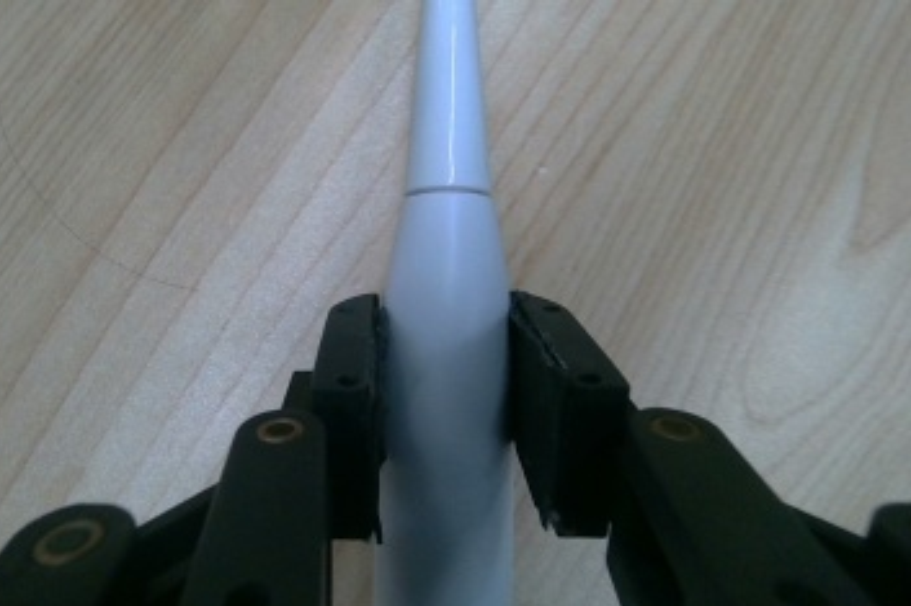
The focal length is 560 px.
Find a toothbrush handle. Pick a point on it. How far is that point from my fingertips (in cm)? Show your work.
Where the fingertips would meet: at (432, 346), depth ≈ 11.4 cm
Toothbrush handle: at (445, 388), depth ≈ 8.9 cm
Forward = object depth - fingertip depth = 8.9 - 11.4 = -2.5 cm
Right of the fingertips ≈ 0.0 cm
Down from the fingertips ≈ 0.5 cm
Straight-line distance = √(forward² + right² + down²) = √((-2.5)² + 0.0² + 0.5²) = 2.5 cm
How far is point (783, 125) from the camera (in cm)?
11.7
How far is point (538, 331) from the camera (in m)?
0.085
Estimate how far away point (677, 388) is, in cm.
11.6
